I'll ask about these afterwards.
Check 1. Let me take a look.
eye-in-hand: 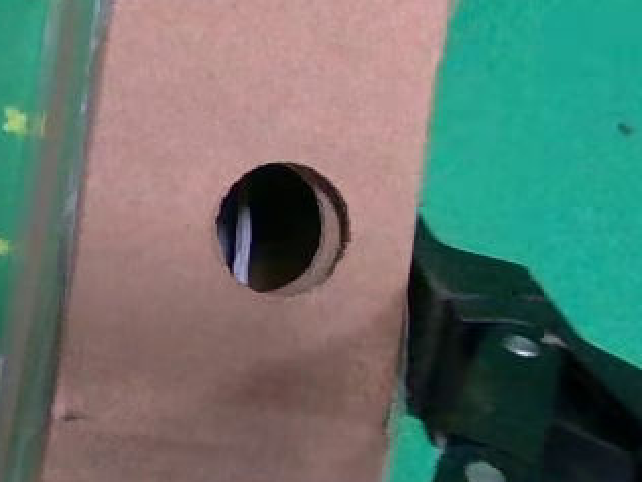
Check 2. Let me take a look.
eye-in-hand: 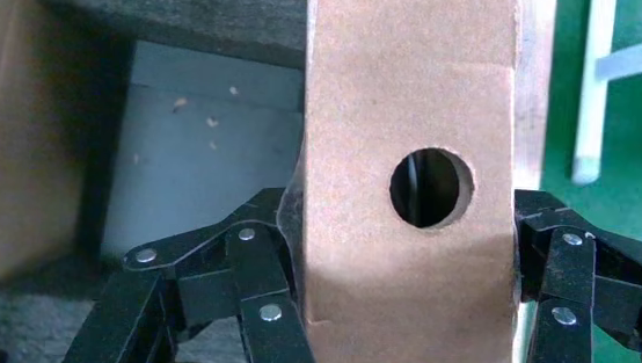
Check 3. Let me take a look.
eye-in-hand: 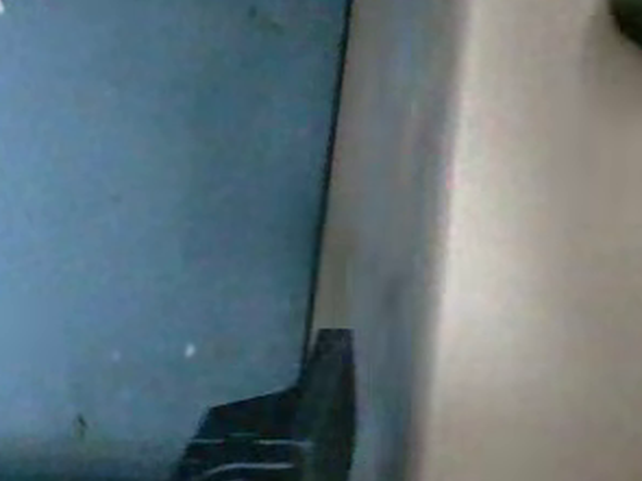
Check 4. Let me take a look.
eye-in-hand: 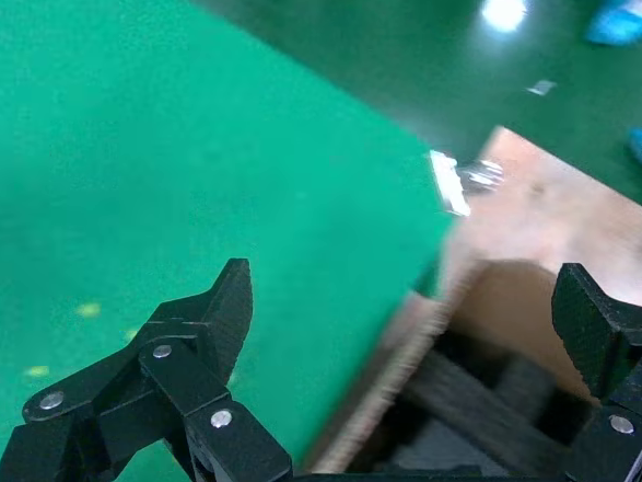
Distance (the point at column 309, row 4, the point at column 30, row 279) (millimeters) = 494
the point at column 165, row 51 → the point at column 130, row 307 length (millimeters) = 300
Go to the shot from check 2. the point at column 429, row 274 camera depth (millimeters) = 119
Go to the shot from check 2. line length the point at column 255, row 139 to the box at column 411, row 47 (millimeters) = 405
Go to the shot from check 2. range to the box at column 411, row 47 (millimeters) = 115
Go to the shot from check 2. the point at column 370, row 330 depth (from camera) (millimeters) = 120
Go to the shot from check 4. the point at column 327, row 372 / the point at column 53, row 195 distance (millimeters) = 351
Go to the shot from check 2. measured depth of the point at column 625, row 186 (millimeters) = 555
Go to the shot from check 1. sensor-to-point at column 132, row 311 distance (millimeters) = 122
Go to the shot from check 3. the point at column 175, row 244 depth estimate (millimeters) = 274
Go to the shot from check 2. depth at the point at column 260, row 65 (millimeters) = 495
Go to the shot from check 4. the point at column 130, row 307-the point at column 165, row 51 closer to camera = point at column 130, row 307
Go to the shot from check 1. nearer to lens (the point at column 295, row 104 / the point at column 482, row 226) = point at column 295, row 104
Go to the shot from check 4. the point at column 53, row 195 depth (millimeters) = 549
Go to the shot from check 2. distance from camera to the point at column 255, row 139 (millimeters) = 511
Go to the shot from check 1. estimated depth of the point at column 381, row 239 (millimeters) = 136
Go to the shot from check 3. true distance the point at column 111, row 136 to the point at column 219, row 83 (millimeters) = 31
